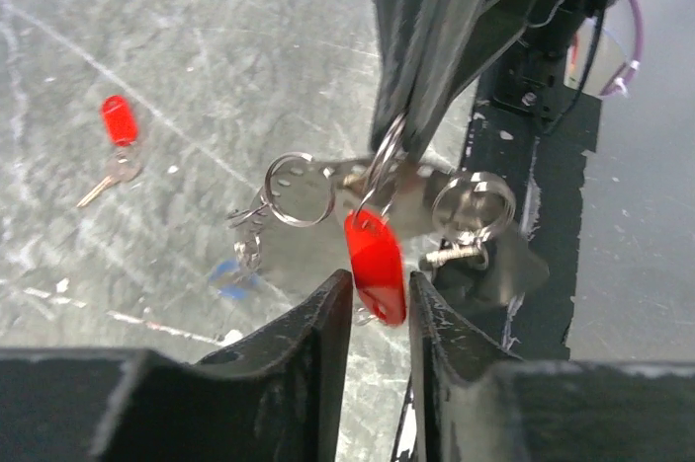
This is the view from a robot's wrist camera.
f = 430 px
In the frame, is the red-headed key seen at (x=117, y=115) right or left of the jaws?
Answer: left
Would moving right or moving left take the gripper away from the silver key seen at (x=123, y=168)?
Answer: right
